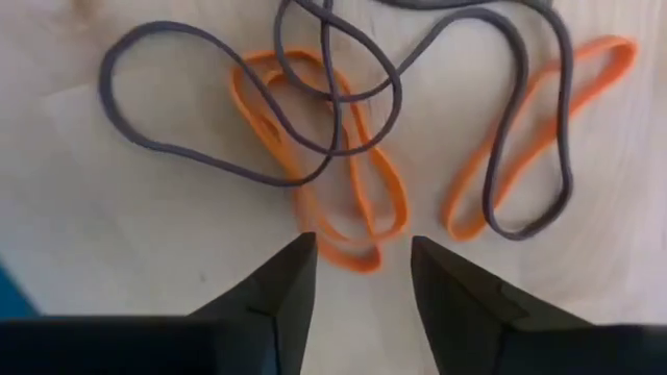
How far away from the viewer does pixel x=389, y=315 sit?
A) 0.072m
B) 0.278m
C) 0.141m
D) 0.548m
C) 0.141m
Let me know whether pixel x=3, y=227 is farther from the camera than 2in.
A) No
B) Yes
B) Yes
